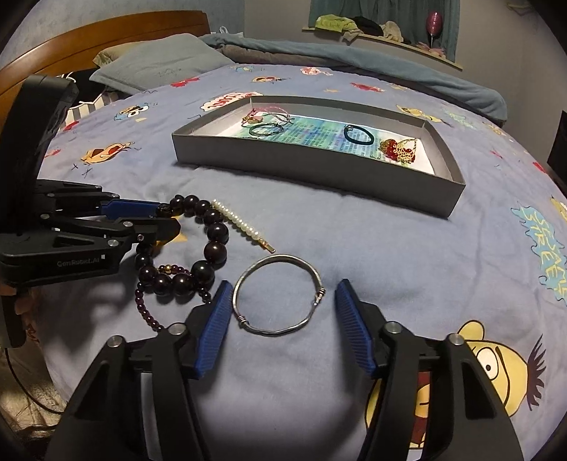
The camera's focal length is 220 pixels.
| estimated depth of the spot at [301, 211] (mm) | 160 |
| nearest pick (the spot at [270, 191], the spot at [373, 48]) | spot at [270, 191] |
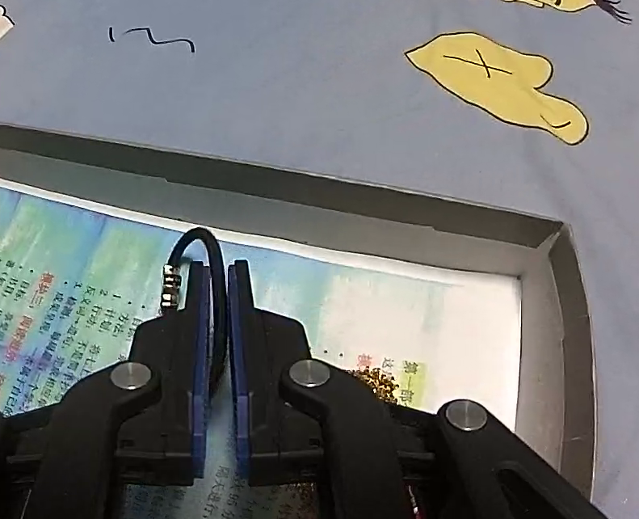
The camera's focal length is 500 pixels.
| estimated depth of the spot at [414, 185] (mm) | 192 |
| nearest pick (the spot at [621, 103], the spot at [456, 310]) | spot at [456, 310] |
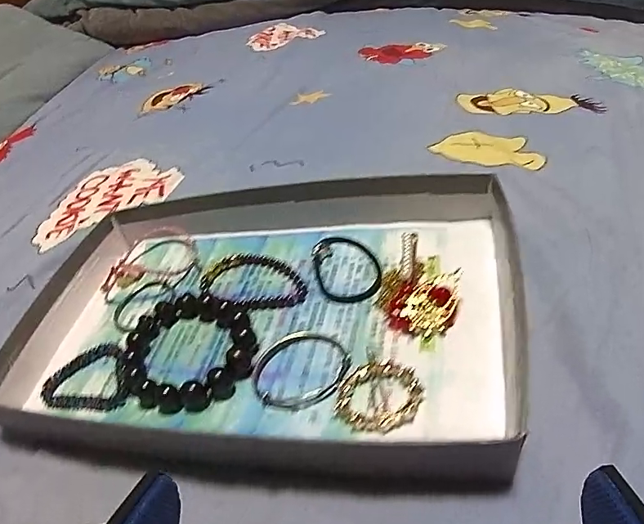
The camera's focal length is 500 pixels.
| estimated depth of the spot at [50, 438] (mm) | 233 |
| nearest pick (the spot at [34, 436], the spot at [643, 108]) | spot at [34, 436] |
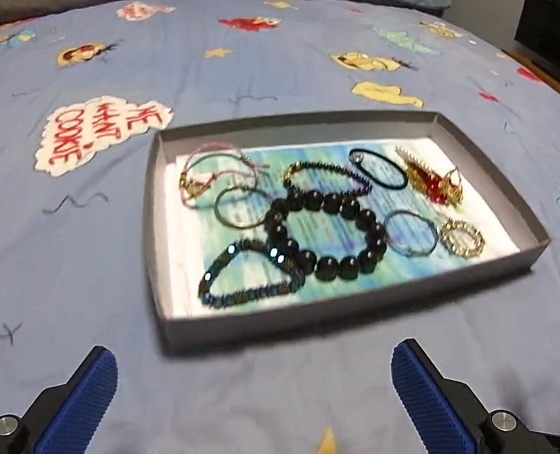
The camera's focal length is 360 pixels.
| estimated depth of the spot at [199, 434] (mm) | 158 |
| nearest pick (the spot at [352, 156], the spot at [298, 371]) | spot at [298, 371] |
